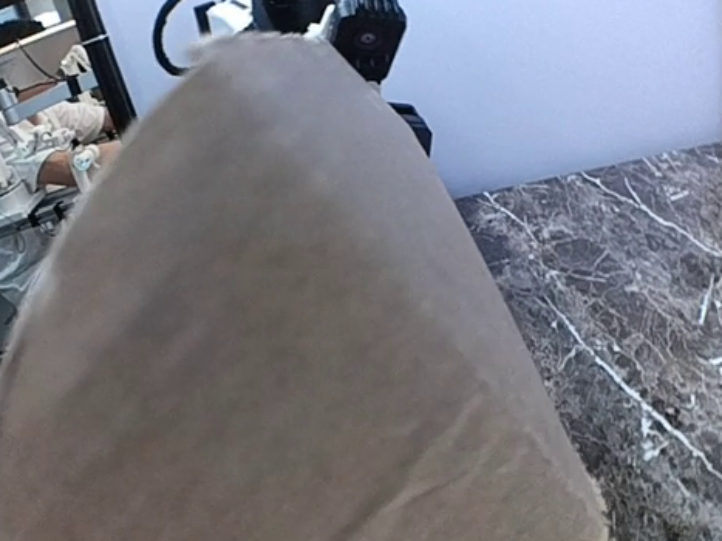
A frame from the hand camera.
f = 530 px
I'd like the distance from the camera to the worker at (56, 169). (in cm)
109.4cm
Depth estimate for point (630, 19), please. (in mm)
697mm
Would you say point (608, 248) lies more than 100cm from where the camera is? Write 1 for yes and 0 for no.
0
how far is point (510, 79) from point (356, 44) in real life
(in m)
0.557m
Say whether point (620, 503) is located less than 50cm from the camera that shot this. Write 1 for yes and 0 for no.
1
